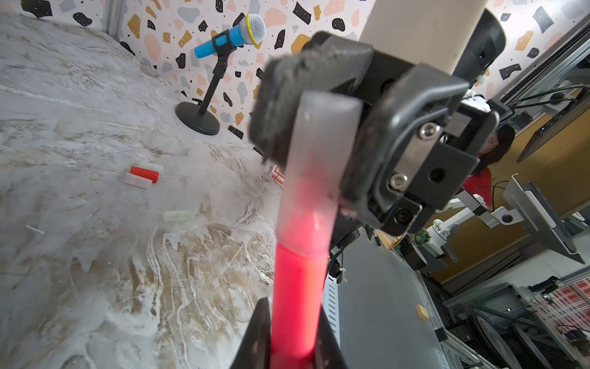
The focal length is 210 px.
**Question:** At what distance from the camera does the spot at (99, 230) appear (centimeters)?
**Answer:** 26.0 centimeters

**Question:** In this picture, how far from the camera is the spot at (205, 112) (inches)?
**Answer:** 22.7 inches

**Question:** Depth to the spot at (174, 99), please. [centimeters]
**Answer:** 56.9 centimeters

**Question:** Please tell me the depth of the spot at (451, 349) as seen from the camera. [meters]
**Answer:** 0.571 meters

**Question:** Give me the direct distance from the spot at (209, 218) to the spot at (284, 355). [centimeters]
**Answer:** 34.4 centimeters

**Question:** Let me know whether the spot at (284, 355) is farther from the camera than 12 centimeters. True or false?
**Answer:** false

